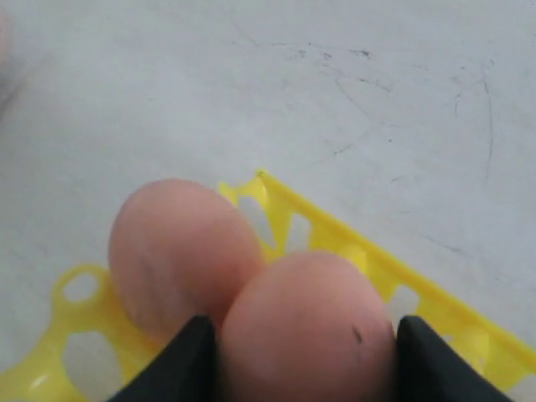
Is the fingertip distance to the brown egg located at column 304, row 378 shorter than 0.5in? Return a boolean.

false

